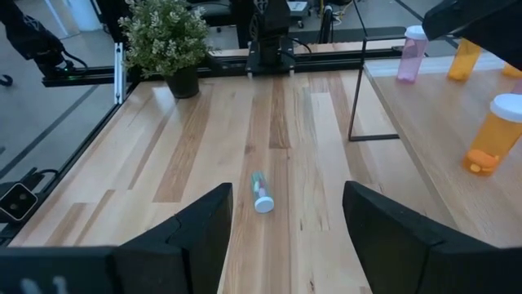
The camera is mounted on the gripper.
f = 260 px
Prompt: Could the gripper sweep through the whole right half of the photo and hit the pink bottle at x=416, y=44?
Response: yes

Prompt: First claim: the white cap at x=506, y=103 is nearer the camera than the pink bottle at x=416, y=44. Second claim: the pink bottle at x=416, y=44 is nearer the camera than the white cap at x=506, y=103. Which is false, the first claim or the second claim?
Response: the second claim

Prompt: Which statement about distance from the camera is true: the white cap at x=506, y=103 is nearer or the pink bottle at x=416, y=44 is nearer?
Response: the white cap is nearer

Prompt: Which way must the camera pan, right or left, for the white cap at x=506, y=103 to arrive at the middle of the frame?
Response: right

